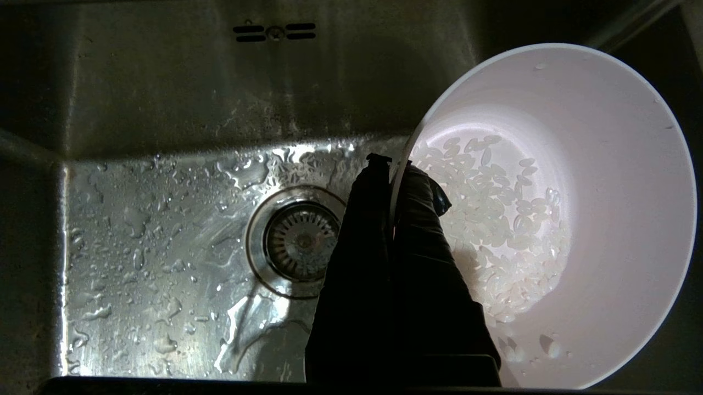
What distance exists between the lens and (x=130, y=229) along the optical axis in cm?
36.3

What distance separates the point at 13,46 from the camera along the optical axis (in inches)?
8.23

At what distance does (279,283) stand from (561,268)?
271mm

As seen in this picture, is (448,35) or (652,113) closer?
(652,113)

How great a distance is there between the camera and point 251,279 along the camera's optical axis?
1.209 feet

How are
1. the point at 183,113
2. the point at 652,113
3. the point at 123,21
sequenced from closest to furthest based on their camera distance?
the point at 652,113 < the point at 123,21 < the point at 183,113

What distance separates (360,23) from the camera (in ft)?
0.74

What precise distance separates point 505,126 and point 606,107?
41 millimetres

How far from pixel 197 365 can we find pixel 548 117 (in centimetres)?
36.5

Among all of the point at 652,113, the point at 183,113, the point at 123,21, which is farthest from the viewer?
the point at 183,113

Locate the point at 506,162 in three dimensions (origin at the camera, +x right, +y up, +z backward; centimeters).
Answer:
(7.5, 2.0, -17.8)

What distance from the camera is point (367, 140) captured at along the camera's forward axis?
0.40 m

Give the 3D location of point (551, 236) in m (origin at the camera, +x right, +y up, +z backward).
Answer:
(0.098, -0.017, -0.177)

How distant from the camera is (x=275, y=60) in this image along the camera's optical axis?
0.25 metres

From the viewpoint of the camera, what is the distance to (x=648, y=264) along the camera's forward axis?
0.497 feet

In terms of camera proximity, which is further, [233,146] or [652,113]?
[233,146]

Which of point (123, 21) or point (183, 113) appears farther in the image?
point (183, 113)

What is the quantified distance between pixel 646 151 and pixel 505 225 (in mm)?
65

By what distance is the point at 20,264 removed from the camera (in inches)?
12.49

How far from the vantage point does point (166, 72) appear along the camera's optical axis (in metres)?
0.25

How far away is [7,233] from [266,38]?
29.3cm

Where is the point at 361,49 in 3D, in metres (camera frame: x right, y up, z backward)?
(0.005, 0.109, -0.252)

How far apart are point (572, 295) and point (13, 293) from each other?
0.42 metres
